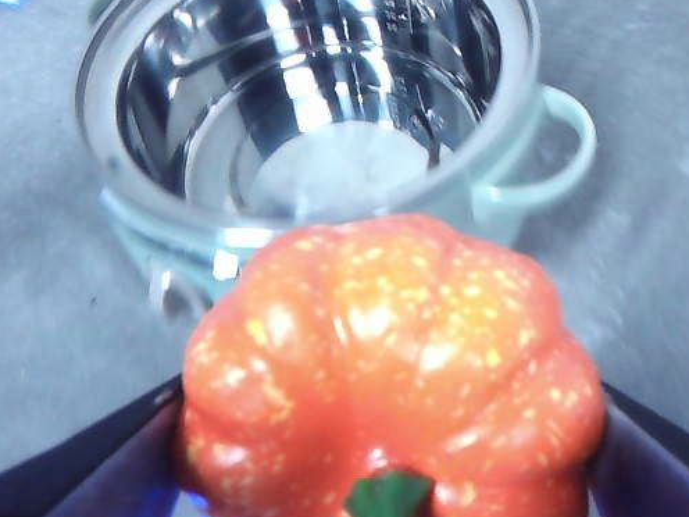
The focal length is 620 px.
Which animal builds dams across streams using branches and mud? The beaver
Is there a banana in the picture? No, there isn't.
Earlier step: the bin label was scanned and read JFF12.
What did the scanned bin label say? JFF12
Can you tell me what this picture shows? A shiny orange-red toy-like pumpkin with a green stem is in the foreground, in front of an open pale-green pot with a shiny metal interior on a grey surface.
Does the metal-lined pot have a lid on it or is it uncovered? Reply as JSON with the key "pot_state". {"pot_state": "uncovered"}
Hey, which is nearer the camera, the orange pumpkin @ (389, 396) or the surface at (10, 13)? orange pumpkin @ (389, 396)
